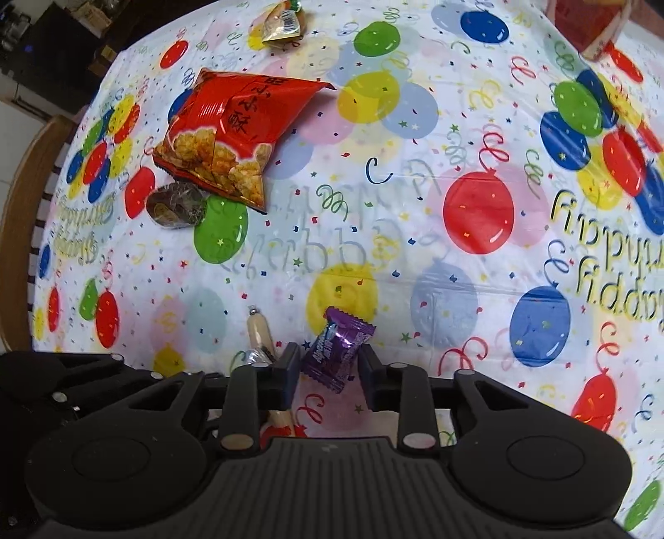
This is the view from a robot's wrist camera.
**What's the range from the camera to the spot at (356, 125)?**
186 millimeters

**What's the range from the camera to the small yellowish packet @ (282, 25)?**
184 millimeters

**What's the range from the camera to the purple candy @ (336, 348)?**
163 millimeters

